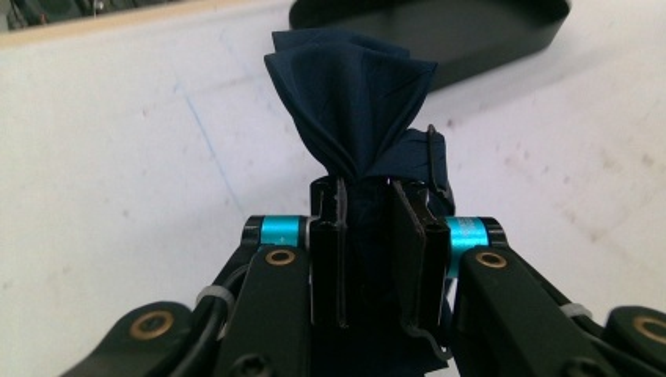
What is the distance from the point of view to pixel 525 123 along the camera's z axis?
27.2 cm

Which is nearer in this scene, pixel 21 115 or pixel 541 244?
pixel 541 244

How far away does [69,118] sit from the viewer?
0.249 meters

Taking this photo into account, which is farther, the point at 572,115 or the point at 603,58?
the point at 603,58

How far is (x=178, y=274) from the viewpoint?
0.600ft

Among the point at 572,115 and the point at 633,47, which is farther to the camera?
the point at 633,47

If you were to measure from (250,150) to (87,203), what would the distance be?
104 millimetres

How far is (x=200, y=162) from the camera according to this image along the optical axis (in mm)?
230

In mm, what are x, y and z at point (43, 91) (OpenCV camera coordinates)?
(-227, -76, 265)

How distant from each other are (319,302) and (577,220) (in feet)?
0.689

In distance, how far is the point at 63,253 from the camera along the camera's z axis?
18.6 cm

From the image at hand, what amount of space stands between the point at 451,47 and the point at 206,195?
0.271 m

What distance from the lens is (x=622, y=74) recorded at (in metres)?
0.322

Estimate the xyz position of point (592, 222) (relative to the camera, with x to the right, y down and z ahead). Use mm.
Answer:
(167, 22, 217)

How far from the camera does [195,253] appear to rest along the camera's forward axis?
190mm

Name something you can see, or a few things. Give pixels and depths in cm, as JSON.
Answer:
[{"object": "bunched dark blue cloth", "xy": [351, 95], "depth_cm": 8.6}]

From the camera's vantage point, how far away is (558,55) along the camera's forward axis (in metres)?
0.336

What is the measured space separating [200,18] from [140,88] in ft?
0.383
